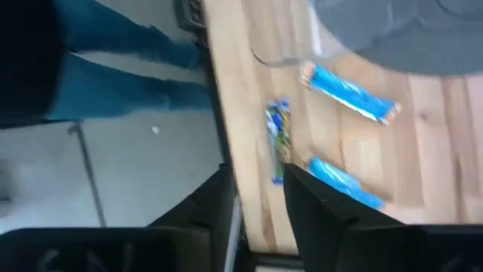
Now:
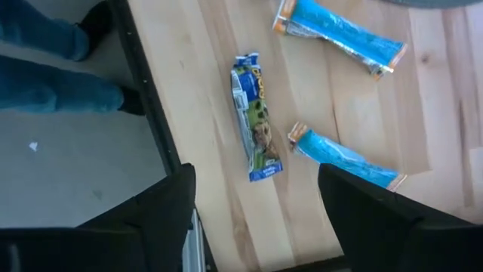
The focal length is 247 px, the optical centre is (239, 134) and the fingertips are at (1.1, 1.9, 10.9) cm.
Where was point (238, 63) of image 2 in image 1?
[272, 107]
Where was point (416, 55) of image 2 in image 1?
[414, 112]
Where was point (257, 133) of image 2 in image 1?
[278, 153]
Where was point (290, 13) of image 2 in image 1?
[311, 77]
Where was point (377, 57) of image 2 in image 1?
[371, 113]
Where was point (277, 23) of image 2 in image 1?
[303, 81]
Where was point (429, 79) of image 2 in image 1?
[426, 131]
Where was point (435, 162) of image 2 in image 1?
[428, 201]
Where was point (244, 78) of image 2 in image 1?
[275, 117]
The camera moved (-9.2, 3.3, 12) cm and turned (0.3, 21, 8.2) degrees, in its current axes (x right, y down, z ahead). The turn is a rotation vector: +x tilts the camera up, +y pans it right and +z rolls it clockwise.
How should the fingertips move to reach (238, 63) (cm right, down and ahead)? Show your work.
Same point in image 1: (272, 107)
Lens distortion: small
Without the rotation = (272, 107) rotated by (-0.3, -21, -8.2) degrees = (176, 110)
Shift in x = 176 - 238 = -62 px
Pixels from centre = 176 - 239 = -63 px
Depth = (focal length * move right - pixels from centre * move ahead) / shift = (247 * (-9.2) - (-63) * 12) / (-62) = (-2272.4 - (-756)) / (-62) = -1516.4 / (-62) = 24.5 cm
Right of the camera = (x - centre x) * depth / focal length = (238 - 239) * 24.5 / 247 = -0.1 cm
Down from the camera = (y - centre y) * depth / focal length = (63 - 134) * 24.5 / 247 = -7.0 cm
Offset = (right, down, depth) - fingertips = (-0.1, -7.0, 24.5) - (1.1, 1.9, 10.9) = (-1.2, -8.9, 13.6) cm
Is that point where the fingertips would close? no
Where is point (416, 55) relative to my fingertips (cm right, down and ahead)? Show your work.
Same point in image 1: (414, 112)
Lens distortion: small
Without the rotation = (414, 112) rotated by (-0.3, -21, -8.2) degrees = (298, 102)
Shift in x = 298 - 416 = -118 px
Pixels from centre = 298 - 239 = 59 px
Depth = (focal length * move right - pixels from centre * move ahead) / shift = (247 * (-9.2) - 59 * 12) / (-118) = (-2272.4 - 708) / (-118) = -2980.4 / (-118) = 25.3 cm
Right of the camera ≈ 18.3 cm
Down from the camera ≈ -8.2 cm
Offset = (right, down, depth) - fingertips = (18.3, -8.2, 25.3) - (1.1, 1.9, 10.9) = (17.2, -10.1, 14.4) cm
Is that point where the fingertips would close? no
